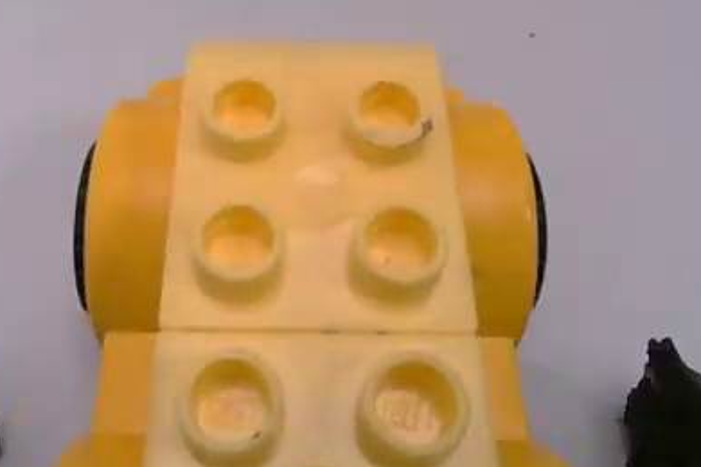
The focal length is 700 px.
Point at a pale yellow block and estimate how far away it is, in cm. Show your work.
Location: (284, 148)
Edges: (173, 188), (455, 188)
Apparent span = 455 - 173 = 282 px
Actual span ≈ 3.1 cm
Distance from the camera = focal length * actual span / apparent span = 700 * 3.1 / 282 = 7.7 cm
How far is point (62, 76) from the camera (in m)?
0.135
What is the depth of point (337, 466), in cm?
6.3
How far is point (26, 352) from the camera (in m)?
0.105
